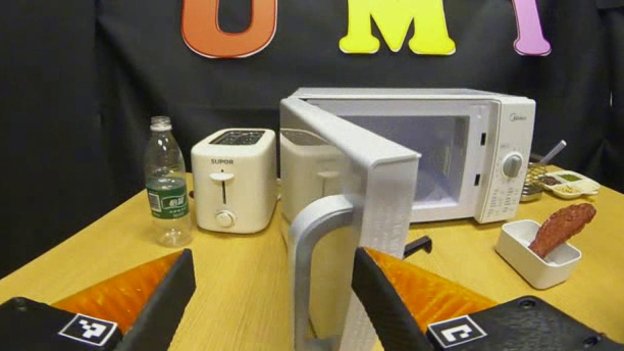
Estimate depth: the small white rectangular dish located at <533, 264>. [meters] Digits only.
0.337
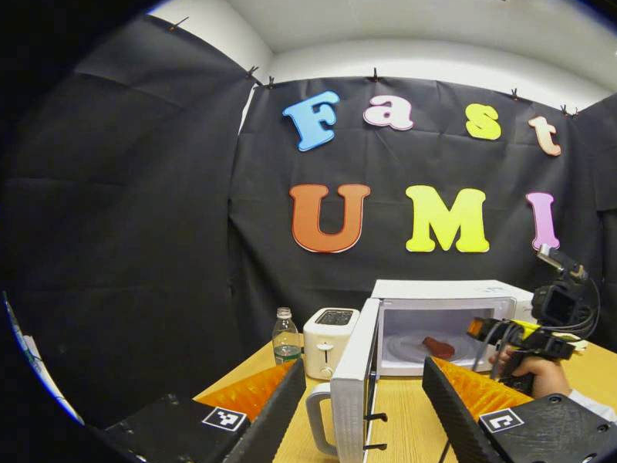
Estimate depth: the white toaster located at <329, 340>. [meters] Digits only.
0.479
